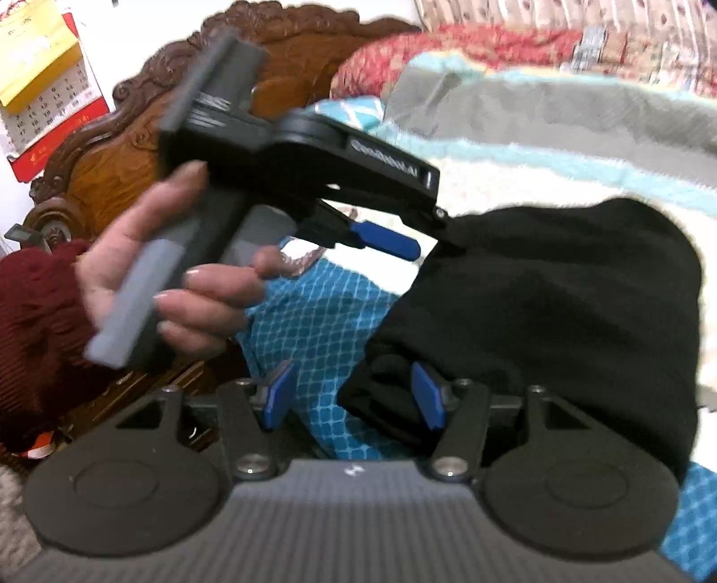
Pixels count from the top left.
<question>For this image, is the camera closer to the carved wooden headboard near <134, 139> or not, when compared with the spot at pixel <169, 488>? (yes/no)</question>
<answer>no</answer>
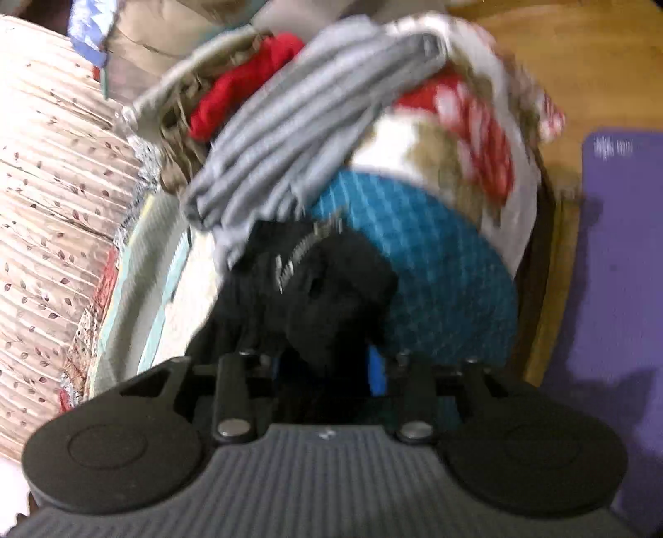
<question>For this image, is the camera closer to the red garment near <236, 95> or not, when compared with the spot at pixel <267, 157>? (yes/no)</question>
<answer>no</answer>
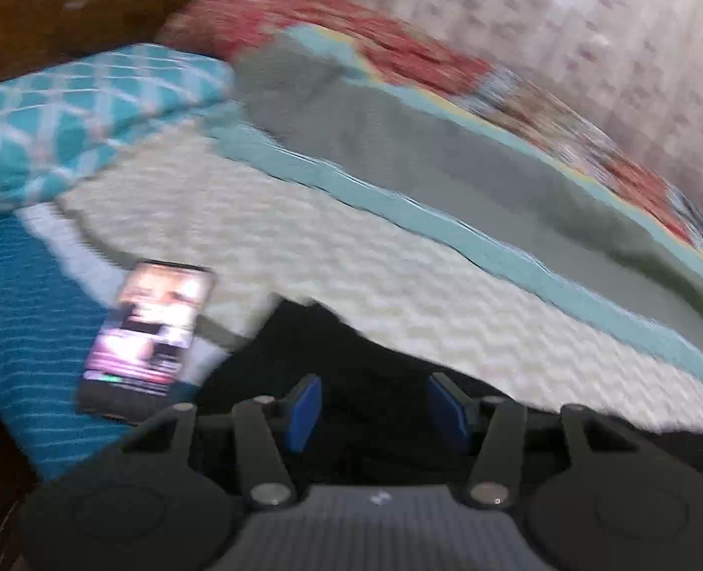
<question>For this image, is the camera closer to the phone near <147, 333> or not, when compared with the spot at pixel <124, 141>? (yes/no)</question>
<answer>yes</answer>
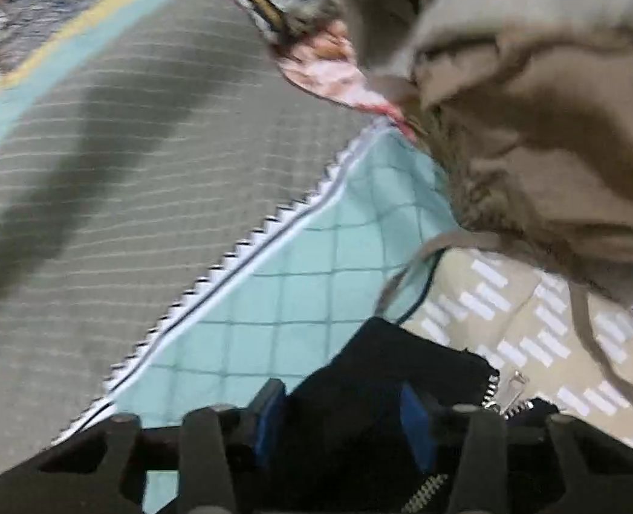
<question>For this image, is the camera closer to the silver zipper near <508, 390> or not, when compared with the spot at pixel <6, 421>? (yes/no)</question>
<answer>yes</answer>
